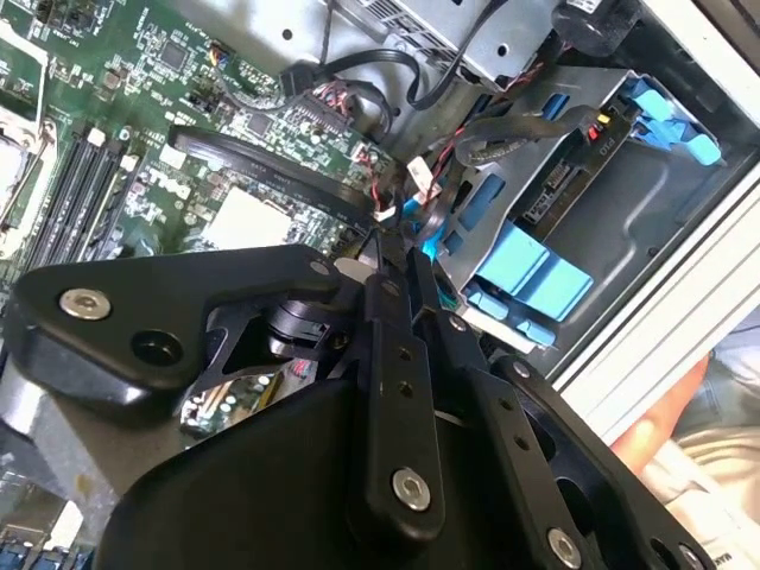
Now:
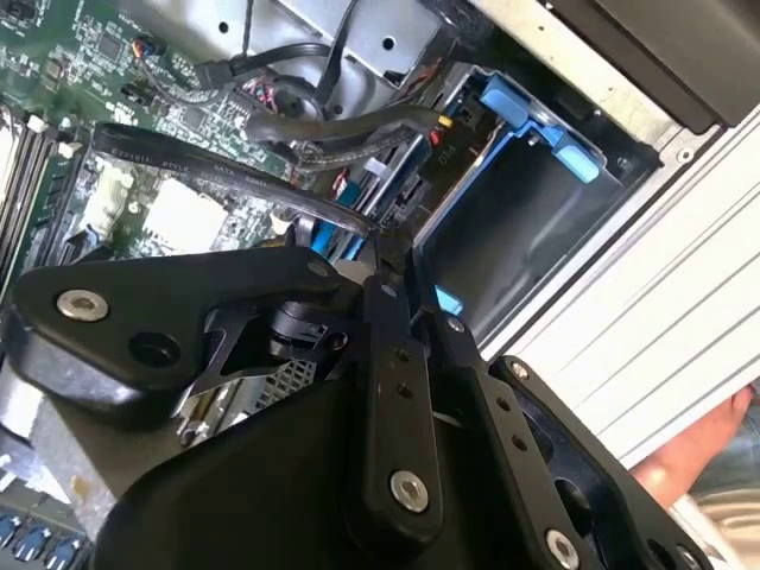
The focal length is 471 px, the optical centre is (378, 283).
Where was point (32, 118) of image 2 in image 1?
[93, 131]
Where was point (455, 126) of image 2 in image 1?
[612, 122]
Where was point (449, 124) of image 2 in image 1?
[607, 120]
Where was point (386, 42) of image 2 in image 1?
[500, 49]
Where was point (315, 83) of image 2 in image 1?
[380, 87]
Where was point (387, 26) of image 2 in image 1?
[502, 35]
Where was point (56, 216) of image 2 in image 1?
[105, 233]
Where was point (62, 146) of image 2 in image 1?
[125, 159]
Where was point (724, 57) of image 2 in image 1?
out of view
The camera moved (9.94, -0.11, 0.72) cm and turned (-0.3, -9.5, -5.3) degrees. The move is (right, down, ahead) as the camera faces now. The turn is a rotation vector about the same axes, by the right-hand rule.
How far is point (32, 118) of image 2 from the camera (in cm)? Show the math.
Same point in image 1: (93, 131)
Lens distortion: small
Corrected for the turn = (93, 131) rotated by (0.3, 9.5, 5.3) degrees = (204, 120)
Parallax in x = 204 - 32 = 172 px
Pixels from centre = 204 - 378 = -174 px
Depth = (focal length * move right - pixels from centre * move ahead) / parallax = (471 * 9.94 - (-174) * 0.72) / 172 = (4681.74 - (-125.28)) / 172 = 4807.02 / 172 = 27.9 cm
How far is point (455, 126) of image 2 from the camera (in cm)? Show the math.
Same point in image 1: (612, 122)
Lens distortion: small
Corrected for the turn = (612, 122) rotated by (0.3, 9.5, 5.3) degrees = (736, 130)
Parallax in x = 736 - 455 = 281 px
Pixels from centre = 736 - 378 = 358 px
Depth = (focal length * move right - pixels from centre * move ahead) / parallax = (471 * 9.94 - 358 * 0.72) / 281 = (4681.74 - 257.76) / 281 = 4423.98 / 281 = 15.7 cm
